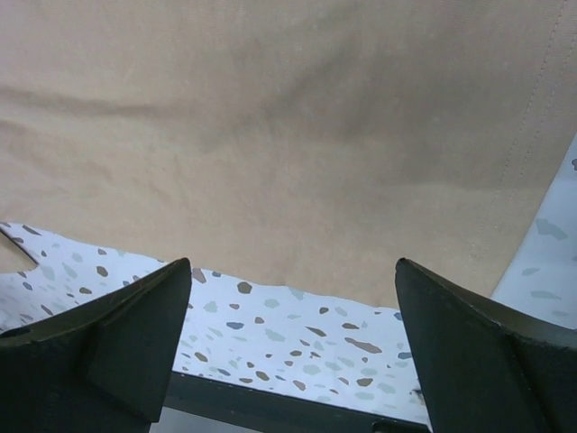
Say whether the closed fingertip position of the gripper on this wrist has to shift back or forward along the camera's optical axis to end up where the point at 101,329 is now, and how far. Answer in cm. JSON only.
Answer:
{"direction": "back", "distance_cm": 7.0}

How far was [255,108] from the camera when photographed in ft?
0.577

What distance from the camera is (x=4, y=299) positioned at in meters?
0.438

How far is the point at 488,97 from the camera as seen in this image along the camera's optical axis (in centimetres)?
14.4

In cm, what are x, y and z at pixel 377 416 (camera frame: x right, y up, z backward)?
(8.4, -19.9, -36.1)

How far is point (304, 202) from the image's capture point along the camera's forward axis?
0.206 m

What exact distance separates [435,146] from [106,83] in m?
0.174

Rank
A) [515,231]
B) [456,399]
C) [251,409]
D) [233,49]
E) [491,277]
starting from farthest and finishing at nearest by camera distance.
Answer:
[251,409], [491,277], [515,231], [233,49], [456,399]

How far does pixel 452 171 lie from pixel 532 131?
3.6cm

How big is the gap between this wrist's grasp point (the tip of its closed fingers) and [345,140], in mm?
68

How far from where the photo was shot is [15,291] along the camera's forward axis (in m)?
0.410

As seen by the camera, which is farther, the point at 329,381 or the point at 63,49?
the point at 329,381

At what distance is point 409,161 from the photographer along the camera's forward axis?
17.2 cm

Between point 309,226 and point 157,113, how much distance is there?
10.8 cm

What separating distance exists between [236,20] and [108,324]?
13.2 cm

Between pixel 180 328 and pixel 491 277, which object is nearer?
pixel 180 328

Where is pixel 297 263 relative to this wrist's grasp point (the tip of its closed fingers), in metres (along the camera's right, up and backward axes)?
(0.003, -0.010, -0.092)

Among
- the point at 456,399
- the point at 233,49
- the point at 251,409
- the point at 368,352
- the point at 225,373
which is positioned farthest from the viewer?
the point at 251,409

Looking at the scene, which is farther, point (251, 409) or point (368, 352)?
point (251, 409)

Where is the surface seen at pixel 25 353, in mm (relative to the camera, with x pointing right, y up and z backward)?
(-44, -22, -58)

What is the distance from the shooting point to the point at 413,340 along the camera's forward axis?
126 millimetres

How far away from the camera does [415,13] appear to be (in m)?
0.133

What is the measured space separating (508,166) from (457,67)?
0.052 meters

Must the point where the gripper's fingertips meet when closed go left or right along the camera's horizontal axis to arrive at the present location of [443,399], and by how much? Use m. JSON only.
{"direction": "right", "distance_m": 0.044}

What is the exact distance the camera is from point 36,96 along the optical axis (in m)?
0.210

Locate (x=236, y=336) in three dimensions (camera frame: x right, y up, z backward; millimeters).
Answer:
(-55, -107, -332)

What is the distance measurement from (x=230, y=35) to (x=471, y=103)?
0.108m
